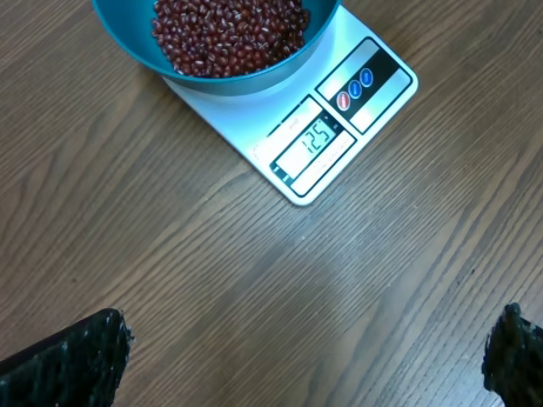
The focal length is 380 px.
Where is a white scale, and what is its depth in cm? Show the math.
Location: (301, 125)
Edges: (234, 146), (355, 18)
Size in pixels = sqrt((355 - 234)^2 + (146 - 18)^2) = 176 px
True size: about 15.0 cm
Depth = focal length * true size / size in pixels = 380 * 15.0 / 176 = 32.4 cm
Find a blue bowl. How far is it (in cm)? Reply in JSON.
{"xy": [131, 25], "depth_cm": 26.8}
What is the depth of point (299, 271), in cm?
31.4
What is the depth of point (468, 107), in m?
0.340
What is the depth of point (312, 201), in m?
0.310
